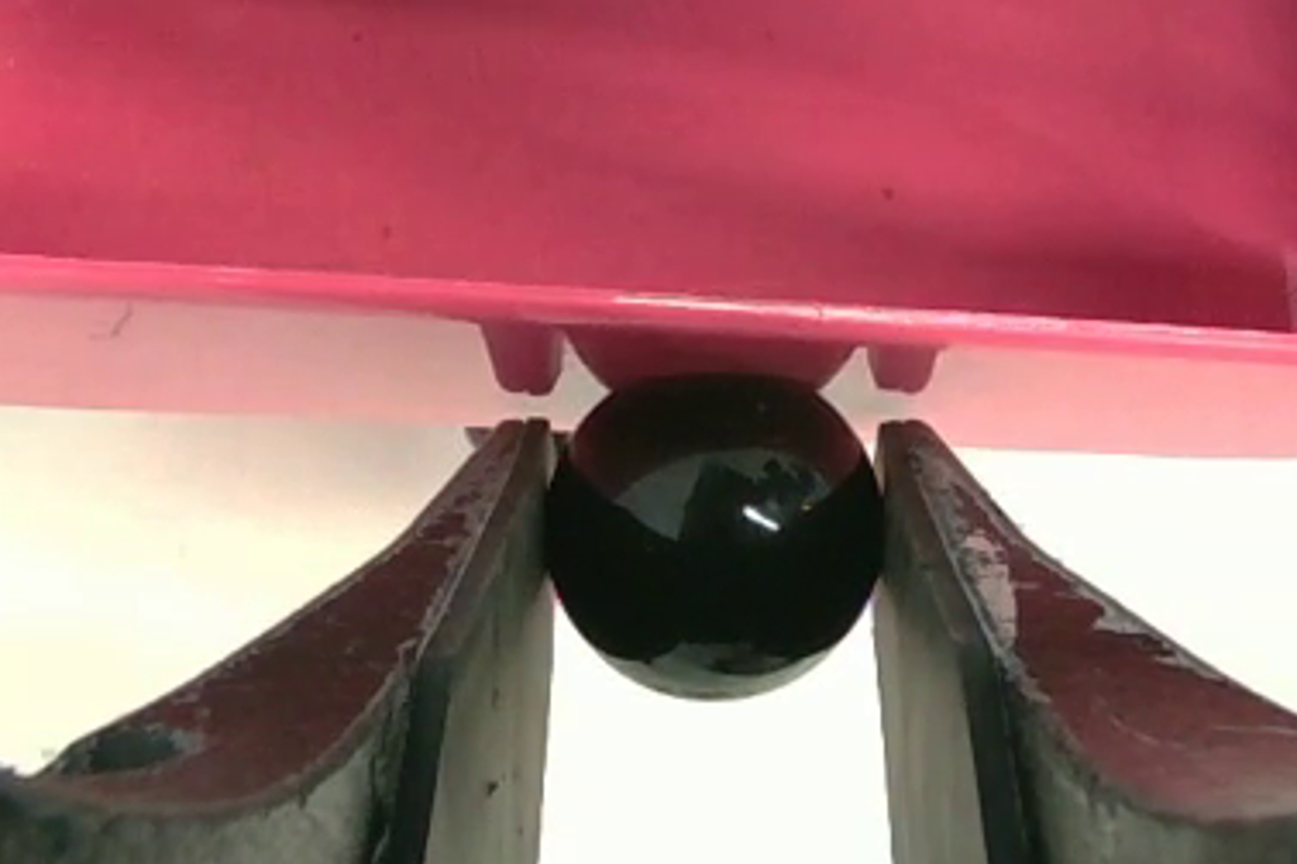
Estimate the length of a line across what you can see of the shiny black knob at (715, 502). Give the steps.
Physical size ≈ 2.8 cm
Endpoints: (715, 376), (715, 697)
Apparent size = 697 - 376 = 321 px
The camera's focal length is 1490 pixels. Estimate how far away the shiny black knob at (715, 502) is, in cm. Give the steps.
Depth = focal length * physical size / apparent size = 1490 * 2.8 / 321 = 13.0 cm
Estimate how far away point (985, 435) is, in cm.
16.2
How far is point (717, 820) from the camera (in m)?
0.275
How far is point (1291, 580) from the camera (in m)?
0.317
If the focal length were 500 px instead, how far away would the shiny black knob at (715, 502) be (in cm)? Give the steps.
Depth = focal length * physical size / apparent size = 500 * 2.8 / 321 = 4.4 cm
